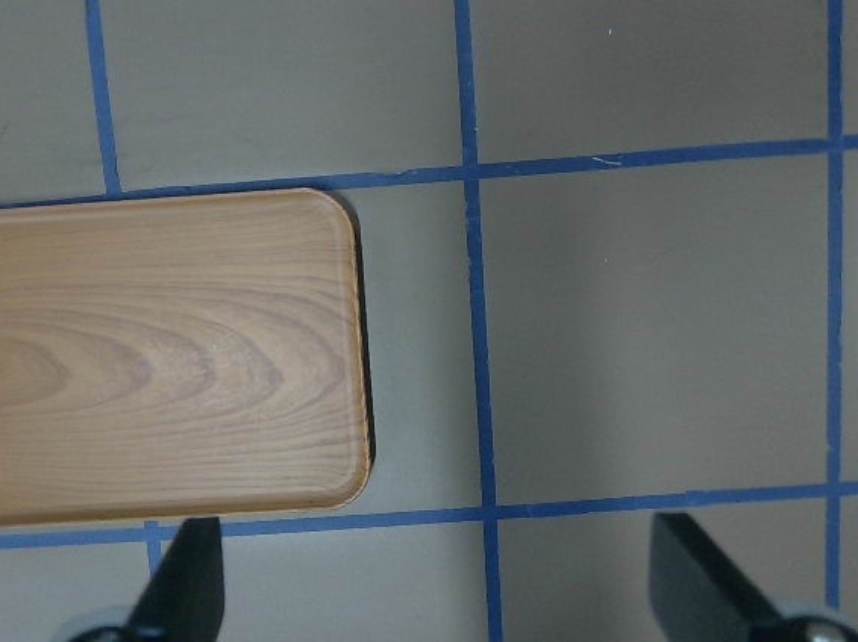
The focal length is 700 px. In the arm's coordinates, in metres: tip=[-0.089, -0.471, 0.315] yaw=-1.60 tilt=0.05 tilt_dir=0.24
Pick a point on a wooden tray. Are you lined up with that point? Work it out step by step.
Wooden tray: at (135, 358)
Going straight down, the gripper lands at: (405, 331)
Offset right in the picture ≈ -0.189 m
Offset up in the picture ≈ -0.015 m
Picture right, in the arm's axes = (cos(yaw), sin(yaw)) = (cos(-1.60), sin(-1.60)) = (-0.029, -1.000)
Picture up, in the arm's axes = (-sin(yaw), cos(yaw)) = (1.000, -0.029)
Move = offset right · picture right + offset up · picture up = -0.189 · (-0.029, -1.000) + (-0.015) · (1.000, -0.029) = (-0.010, 0.189) m
New position = tip + move = (-0.089, -0.471) + (-0.010, 0.189) = (-0.099, -0.282) m
Distance to move = √((-0.010)² + 0.189²) = 0.189 m
Lined up (within 0.02 m)? 0.189 ≥ 0.02, so no
